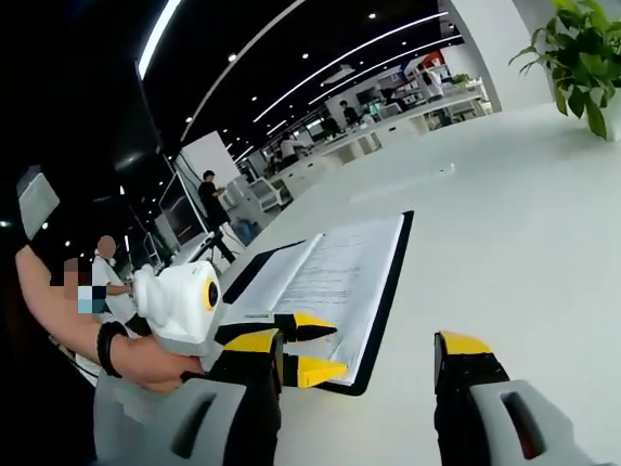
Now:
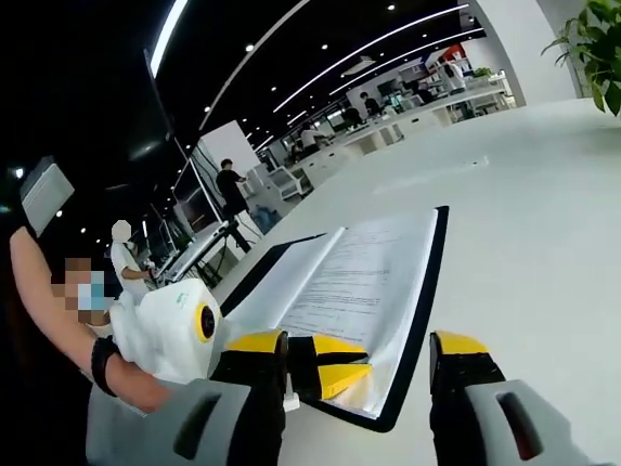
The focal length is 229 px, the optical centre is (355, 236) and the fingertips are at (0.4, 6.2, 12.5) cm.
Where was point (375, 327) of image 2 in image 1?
[347, 314]
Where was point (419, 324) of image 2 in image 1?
[383, 311]
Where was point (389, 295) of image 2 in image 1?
[359, 289]
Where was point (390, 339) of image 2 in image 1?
[359, 323]
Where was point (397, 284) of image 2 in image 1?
[366, 280]
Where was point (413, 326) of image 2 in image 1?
[378, 313]
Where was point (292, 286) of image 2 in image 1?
[276, 287]
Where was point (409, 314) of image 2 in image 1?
[375, 304]
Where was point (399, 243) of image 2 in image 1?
[369, 245]
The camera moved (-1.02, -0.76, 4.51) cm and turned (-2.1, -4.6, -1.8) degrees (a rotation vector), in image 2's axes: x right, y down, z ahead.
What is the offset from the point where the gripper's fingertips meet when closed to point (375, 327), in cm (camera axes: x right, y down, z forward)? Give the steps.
In image 1: (347, 314)
Lens distortion: too large to triangulate
Depth ≈ 21.0 cm
Right of the camera ≈ 2.0 cm
Down from the camera ≈ 8.8 cm
Offset = (right, down, depth) - fingertips = (2.0, 8.8, 21.0) - (0.4, 6.2, 12.5) = (1.6, 2.6, 8.5) cm
If I closed now, would that point be between the fingertips? no
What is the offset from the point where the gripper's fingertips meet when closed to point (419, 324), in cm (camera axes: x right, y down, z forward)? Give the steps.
In image 1: (383, 311)
Lens distortion: too large to triangulate
Depth ≈ 19.5 cm
Right of the camera ≈ 6.0 cm
Down from the camera ≈ 8.1 cm
Offset = (right, down, depth) - fingertips = (6.0, 8.1, 19.5) - (0.4, 6.2, 12.5) = (5.6, 1.9, 7.0) cm
If I closed now, would that point be between the fingertips? no
